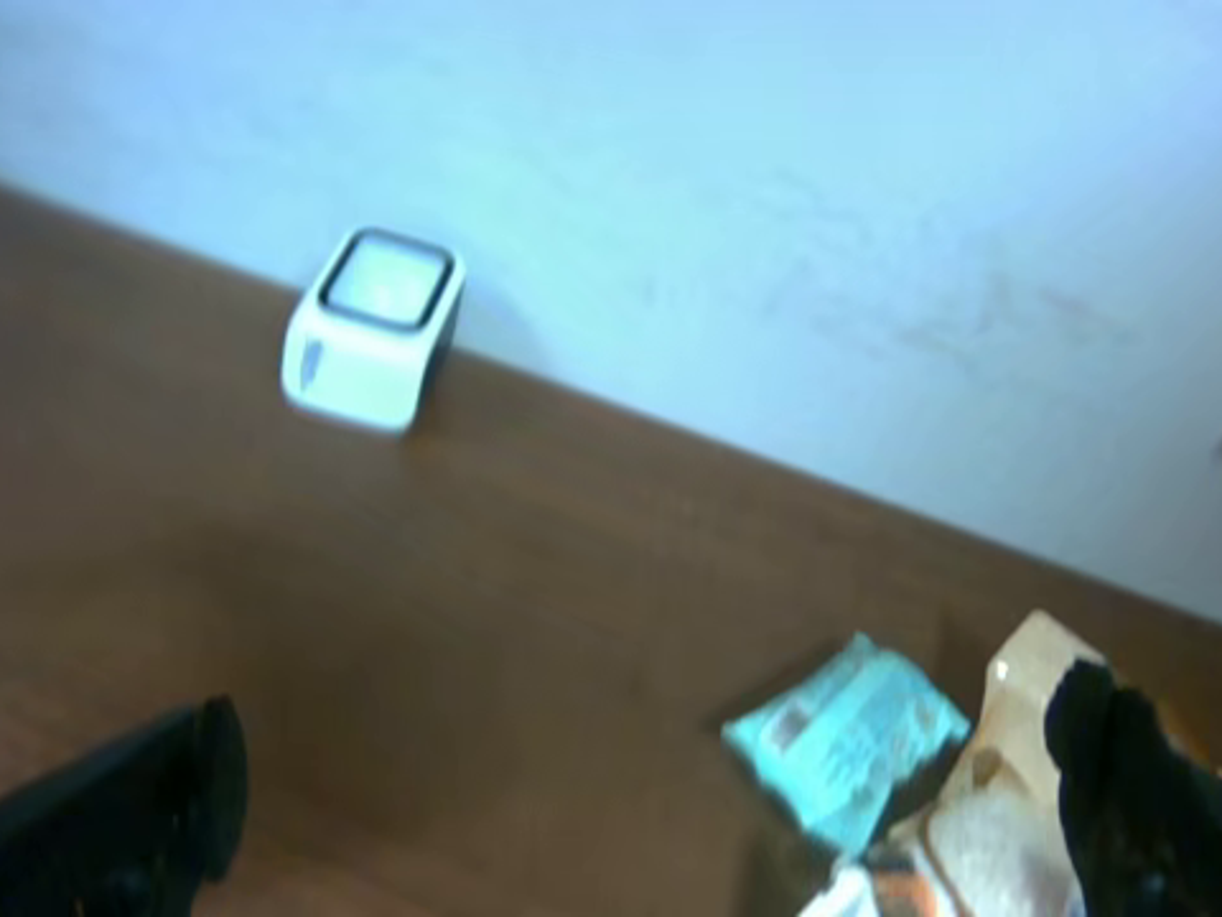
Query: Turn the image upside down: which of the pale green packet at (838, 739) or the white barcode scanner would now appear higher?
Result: the pale green packet
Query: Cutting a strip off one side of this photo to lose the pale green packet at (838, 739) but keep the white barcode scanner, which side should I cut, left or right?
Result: right
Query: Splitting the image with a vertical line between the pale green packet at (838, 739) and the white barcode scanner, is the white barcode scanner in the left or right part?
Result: left
